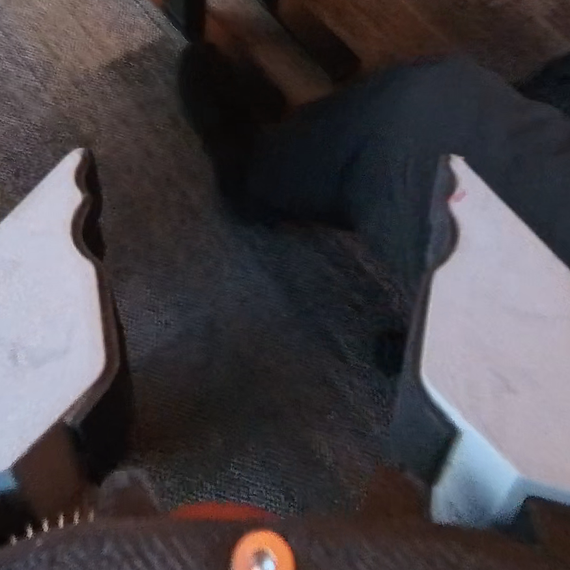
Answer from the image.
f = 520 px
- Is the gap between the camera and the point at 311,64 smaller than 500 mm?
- no
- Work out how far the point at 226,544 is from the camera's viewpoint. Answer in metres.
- Approximately 0.056 m.
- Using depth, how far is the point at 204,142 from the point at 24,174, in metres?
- Estimated: 0.301 m.
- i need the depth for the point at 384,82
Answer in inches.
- The point at 384,82 sits about 16.2 in away.
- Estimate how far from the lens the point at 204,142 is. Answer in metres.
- 0.898 m from the camera.
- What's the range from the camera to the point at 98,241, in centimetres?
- Its depth is about 10.5 cm.
